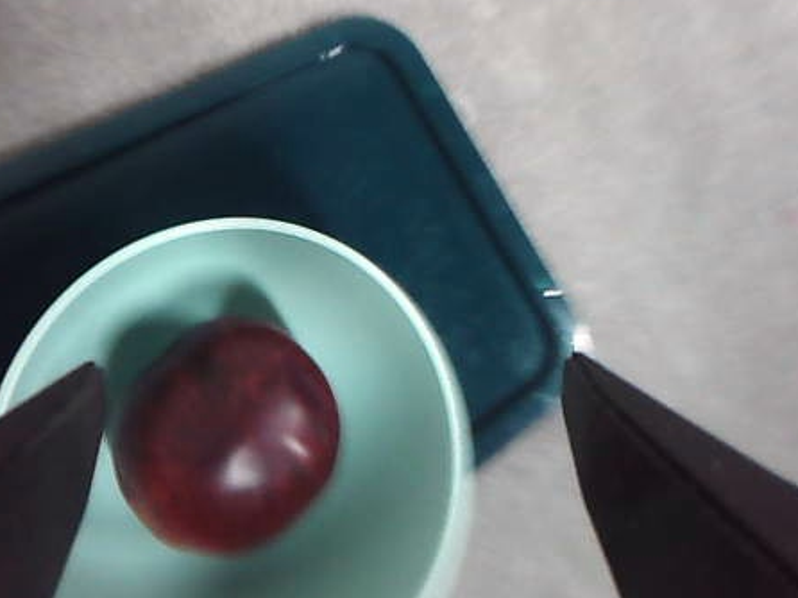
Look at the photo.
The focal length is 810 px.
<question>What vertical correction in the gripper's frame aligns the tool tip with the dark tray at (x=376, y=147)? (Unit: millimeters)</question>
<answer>The up/down move of the end effector in its own frame that lines it up with the dark tray at (x=376, y=147) is 22 millimeters down.</answer>
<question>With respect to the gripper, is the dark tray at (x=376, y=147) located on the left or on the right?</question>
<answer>The dark tray at (x=376, y=147)? right.</answer>
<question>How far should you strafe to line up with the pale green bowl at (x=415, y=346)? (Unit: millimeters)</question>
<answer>Roughly 21 millimeters to the right for the pale green bowl at (x=415, y=346).</answer>
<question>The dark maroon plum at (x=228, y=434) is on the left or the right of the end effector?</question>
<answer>For the dark maroon plum at (x=228, y=434), it's left.</answer>
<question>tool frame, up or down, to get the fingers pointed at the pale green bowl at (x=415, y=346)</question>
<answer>In gripper coordinates, the vertical direction toward the pale green bowl at (x=415, y=346) is down.</answer>
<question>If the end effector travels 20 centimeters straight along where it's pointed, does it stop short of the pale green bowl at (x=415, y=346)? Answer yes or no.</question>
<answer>No</answer>
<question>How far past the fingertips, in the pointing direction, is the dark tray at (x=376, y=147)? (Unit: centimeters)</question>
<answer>Around 18.4 centimeters to go.</answer>
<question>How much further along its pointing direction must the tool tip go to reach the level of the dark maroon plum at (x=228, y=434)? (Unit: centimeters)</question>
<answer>About 7.2 centimeters.</answer>
